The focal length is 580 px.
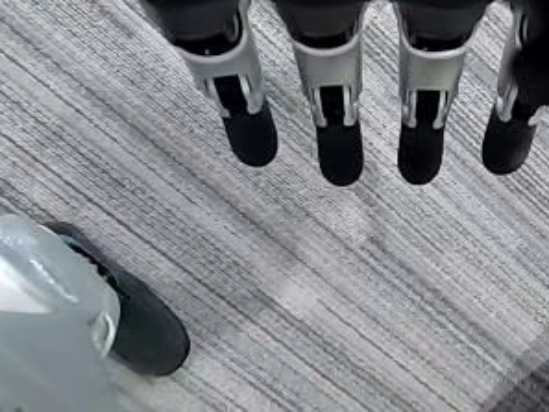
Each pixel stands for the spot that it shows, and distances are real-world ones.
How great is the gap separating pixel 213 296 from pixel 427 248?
223 mm

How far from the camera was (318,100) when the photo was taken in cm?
17.4

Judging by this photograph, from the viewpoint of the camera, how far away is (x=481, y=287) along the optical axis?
0.59 metres

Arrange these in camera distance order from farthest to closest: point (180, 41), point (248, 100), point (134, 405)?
point (134, 405) → point (248, 100) → point (180, 41)

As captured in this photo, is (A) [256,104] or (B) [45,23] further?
(B) [45,23]

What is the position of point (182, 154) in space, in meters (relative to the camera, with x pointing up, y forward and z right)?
(0.048, 0.577, -0.085)

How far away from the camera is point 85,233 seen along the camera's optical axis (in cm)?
57.0

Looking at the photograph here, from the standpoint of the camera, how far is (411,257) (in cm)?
58.4

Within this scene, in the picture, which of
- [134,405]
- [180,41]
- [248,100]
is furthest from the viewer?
[134,405]

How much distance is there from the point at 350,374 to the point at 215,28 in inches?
20.03

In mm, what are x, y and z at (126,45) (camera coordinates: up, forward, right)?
(146, 578, -132)

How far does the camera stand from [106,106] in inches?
22.66

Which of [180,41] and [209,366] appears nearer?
[180,41]

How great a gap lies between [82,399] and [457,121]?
18.92 inches

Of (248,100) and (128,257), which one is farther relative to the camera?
(128,257)

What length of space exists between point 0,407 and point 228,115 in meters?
0.10

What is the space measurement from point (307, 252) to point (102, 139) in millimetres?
216

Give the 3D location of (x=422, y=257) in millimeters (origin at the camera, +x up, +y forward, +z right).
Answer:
(-54, 585, 154)

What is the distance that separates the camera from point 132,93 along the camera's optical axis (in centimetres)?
57.6

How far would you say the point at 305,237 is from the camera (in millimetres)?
581

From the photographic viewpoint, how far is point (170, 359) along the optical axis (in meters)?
0.56

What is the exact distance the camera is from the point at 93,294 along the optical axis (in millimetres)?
342

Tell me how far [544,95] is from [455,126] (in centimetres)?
55.2
